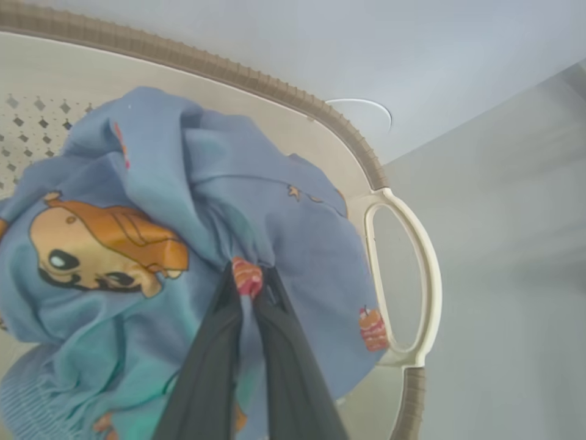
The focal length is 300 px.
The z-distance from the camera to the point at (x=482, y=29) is 18 cm.
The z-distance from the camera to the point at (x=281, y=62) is 17 cm.
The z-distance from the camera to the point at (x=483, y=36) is 18 cm.
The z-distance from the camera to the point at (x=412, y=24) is 16 cm.
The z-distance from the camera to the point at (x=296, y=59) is 17 cm.
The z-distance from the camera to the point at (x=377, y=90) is 21 cm.
